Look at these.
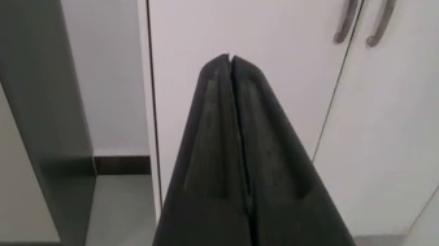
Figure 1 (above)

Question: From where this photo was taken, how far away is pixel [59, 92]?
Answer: Looks like 740 mm.

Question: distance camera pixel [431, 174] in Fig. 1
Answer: Roughly 723 mm.

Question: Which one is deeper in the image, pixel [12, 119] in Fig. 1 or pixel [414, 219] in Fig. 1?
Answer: Pixel [414, 219] in Fig. 1 is further away.

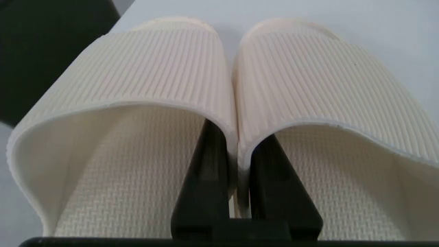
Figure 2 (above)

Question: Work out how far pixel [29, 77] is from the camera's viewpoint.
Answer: Around 456 mm.

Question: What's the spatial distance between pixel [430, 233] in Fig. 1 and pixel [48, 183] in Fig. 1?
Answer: It's about 828 mm.

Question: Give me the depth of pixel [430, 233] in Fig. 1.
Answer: Its depth is about 993 mm.

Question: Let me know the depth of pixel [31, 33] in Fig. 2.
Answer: Depth: 444 mm.

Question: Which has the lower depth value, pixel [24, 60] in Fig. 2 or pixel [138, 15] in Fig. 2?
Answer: Should be pixel [138, 15] in Fig. 2.

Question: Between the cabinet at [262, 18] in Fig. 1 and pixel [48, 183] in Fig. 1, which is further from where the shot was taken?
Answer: It's pixel [48, 183] in Fig. 1.

